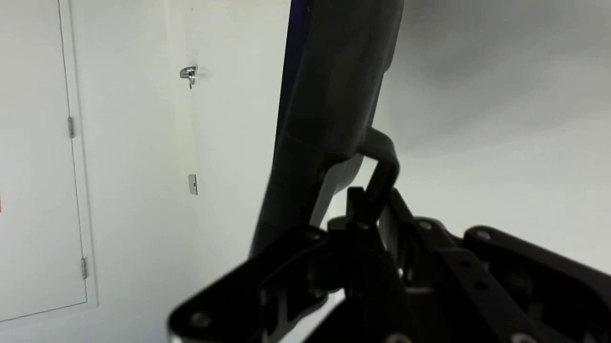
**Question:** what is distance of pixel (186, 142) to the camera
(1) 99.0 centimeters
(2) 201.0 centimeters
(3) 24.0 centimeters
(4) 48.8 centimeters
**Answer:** 2

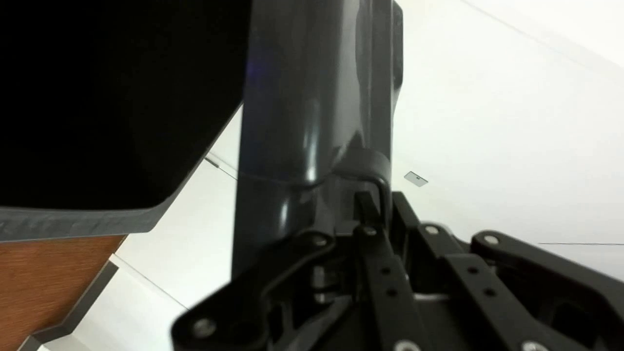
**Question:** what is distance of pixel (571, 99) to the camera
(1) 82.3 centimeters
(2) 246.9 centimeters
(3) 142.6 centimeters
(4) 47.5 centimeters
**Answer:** 1

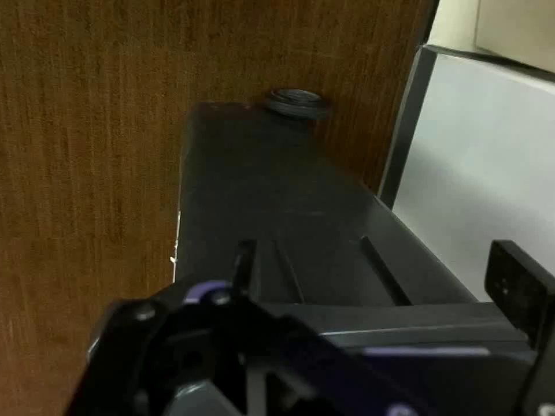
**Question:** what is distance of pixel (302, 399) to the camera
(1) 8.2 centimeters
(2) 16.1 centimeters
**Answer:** 1

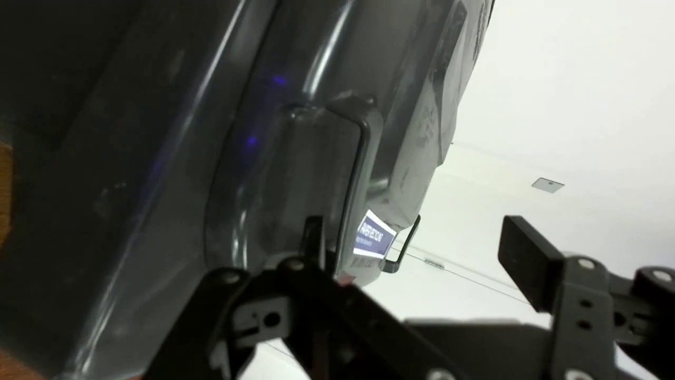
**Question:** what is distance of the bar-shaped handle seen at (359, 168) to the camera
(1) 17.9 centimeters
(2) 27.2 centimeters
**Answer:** 1

